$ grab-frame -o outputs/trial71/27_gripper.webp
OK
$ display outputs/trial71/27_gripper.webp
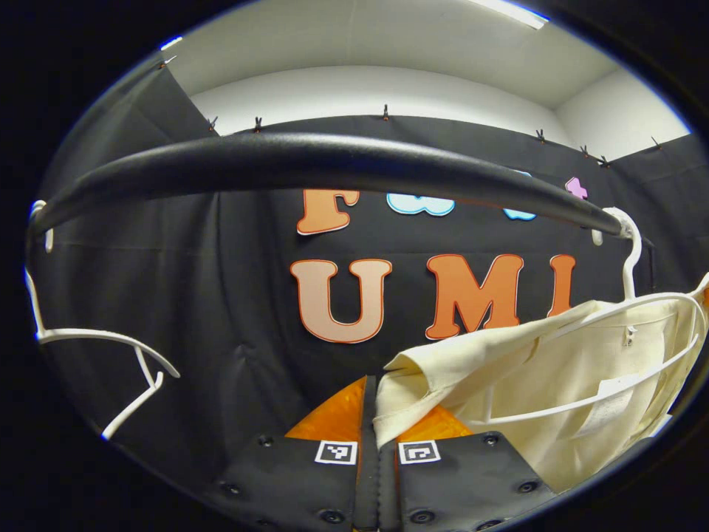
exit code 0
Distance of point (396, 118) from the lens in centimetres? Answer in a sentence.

The photo places point (396, 118) at a depth of 86.3 centimetres.

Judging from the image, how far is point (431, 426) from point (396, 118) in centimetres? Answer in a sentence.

distance from point (431, 426) to point (396, 118) is roughly 115.7 centimetres

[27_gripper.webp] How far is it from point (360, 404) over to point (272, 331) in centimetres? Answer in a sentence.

The Euclidean distance from point (360, 404) to point (272, 331) measures 86.8 centimetres.

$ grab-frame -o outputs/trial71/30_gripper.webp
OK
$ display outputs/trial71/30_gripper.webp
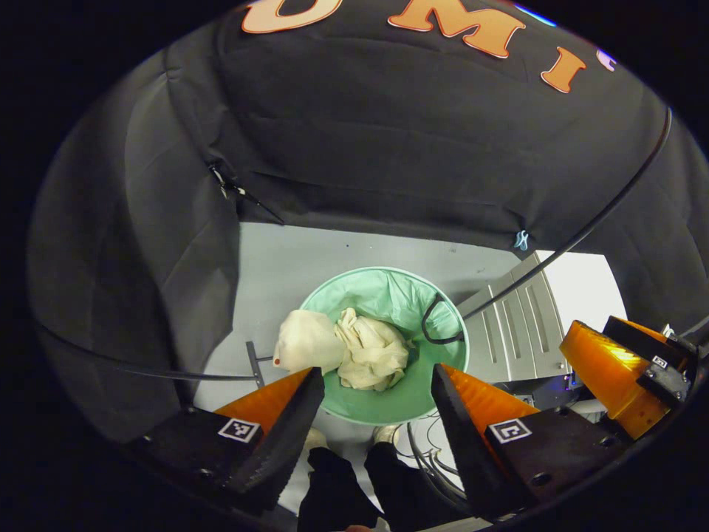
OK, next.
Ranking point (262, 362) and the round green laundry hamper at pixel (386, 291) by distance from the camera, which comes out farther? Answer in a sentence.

Looking at point (262, 362) and the round green laundry hamper at pixel (386, 291), the one further back is point (262, 362).

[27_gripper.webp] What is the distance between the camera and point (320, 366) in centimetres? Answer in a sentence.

Point (320, 366) sits 82.2 centimetres from the camera.

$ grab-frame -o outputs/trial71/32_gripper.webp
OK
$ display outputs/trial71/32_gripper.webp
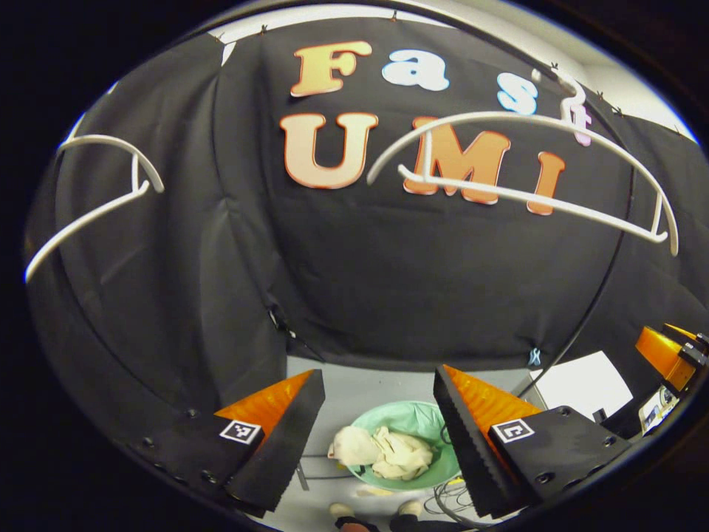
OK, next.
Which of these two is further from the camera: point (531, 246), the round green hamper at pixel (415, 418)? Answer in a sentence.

In terms of distance to the camera, between point (531, 246) and the round green hamper at pixel (415, 418) the larger belongs to point (531, 246).

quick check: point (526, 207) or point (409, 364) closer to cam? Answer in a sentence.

Of point (526, 207) and point (409, 364), the lower depth value goes to point (526, 207).

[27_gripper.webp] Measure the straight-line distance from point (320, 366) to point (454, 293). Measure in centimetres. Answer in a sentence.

Between point (320, 366) and point (454, 293), the distance is 58.3 centimetres.

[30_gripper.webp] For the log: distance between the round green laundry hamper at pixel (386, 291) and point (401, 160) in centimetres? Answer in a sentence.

distance from the round green laundry hamper at pixel (386, 291) to point (401, 160) is roughly 55.9 centimetres

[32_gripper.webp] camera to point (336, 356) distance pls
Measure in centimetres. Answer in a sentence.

The camera sees point (336, 356) at a depth of 132.1 centimetres.

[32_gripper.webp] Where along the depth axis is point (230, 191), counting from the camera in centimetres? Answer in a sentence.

The z-distance from the camera to point (230, 191) is 80.1 centimetres.

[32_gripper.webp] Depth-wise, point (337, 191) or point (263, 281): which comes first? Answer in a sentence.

Of point (337, 191) and point (263, 281), the one in front from the camera's view is point (337, 191).

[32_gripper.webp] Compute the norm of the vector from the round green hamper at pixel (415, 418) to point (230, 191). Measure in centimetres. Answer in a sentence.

The actual distance between the round green hamper at pixel (415, 418) and point (230, 191) is close to 117.1 centimetres.

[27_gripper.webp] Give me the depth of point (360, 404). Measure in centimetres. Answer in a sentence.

Point (360, 404) sits 9.8 centimetres from the camera.

